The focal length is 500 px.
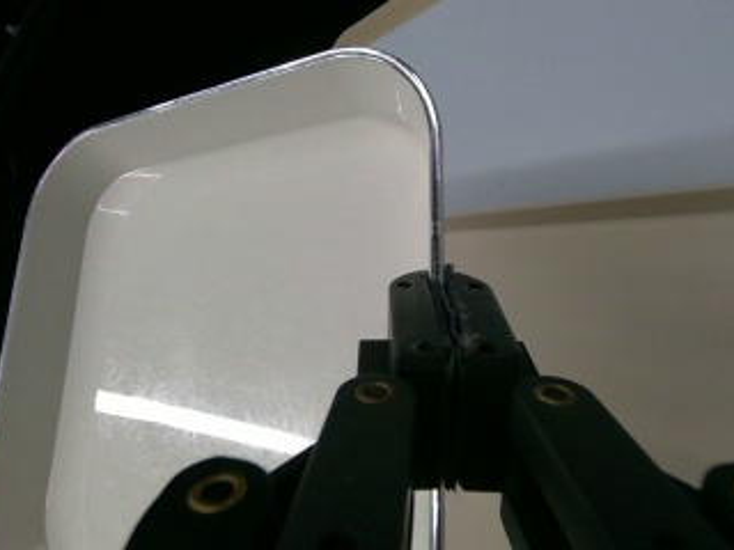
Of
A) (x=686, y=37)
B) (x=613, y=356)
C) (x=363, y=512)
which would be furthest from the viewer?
(x=686, y=37)

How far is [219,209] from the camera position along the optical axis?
0.719ft

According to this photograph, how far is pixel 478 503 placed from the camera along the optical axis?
0.231 metres

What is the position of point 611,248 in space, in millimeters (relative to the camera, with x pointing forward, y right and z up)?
(223, 112, 12)

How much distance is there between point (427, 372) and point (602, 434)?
0.087 ft

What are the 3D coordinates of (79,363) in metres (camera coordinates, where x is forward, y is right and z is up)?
(0.240, -0.137, -0.042)

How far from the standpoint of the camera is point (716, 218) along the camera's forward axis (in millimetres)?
191

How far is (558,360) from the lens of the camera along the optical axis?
8.82 inches

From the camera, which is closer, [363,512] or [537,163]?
[363,512]

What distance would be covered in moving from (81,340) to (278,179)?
0.129 m

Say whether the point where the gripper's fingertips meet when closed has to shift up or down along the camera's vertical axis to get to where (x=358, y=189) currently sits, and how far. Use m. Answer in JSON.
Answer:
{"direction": "up", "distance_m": 0.040}

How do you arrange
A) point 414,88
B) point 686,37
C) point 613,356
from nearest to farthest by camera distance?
point 414,88
point 613,356
point 686,37

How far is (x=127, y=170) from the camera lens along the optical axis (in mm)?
258

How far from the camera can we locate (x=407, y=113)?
175 millimetres

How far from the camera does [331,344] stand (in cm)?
17.3

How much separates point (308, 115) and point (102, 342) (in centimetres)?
14.4

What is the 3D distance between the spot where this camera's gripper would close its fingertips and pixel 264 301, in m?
0.097

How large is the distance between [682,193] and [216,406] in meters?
0.203

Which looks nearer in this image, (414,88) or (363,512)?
(363,512)

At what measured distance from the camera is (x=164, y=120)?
0.727ft

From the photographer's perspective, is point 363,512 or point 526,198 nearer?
point 363,512

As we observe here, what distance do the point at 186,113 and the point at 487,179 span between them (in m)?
0.179

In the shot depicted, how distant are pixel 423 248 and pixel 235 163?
10.3cm

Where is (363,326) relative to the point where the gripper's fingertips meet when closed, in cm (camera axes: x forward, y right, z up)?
(5.7, -1.4, -0.9)

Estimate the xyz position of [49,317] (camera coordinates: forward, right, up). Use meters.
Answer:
(0.240, -0.151, -0.020)

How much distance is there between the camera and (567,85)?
0.283 m

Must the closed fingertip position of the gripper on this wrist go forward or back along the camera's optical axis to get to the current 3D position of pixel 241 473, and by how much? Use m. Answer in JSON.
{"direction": "back", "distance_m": 0.052}
